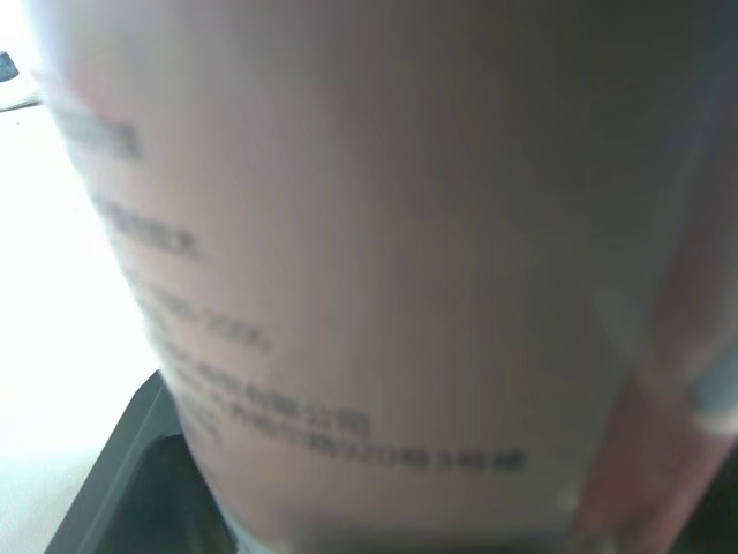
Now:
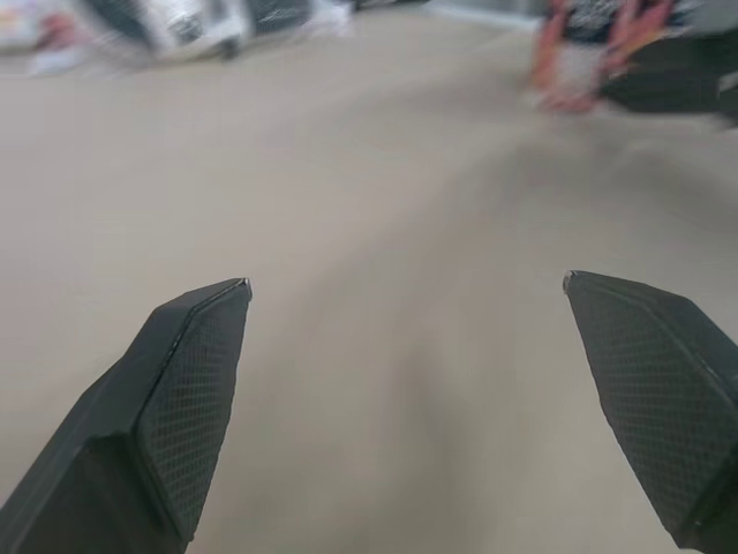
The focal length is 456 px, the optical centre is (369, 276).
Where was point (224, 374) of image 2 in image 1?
on the gripper
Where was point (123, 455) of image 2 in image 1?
on the gripper
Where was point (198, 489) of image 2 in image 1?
on the gripper
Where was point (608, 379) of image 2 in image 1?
on the gripper
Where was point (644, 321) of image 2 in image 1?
on the gripper
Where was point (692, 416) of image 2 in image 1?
on the gripper
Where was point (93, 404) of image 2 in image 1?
on the gripper
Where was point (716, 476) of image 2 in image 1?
on the gripper
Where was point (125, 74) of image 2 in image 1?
out of view
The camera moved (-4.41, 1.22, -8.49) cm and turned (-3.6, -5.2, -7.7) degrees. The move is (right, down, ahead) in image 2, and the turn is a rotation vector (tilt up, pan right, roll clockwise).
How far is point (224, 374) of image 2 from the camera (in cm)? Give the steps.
Same point in image 1: it moves with the camera, so can't triangulate
Estimated depth ≈ 8.4 cm
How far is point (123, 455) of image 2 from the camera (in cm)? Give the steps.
Same point in image 1: it moves with the camera, so can't triangulate
Estimated depth ≈ 5.7 cm
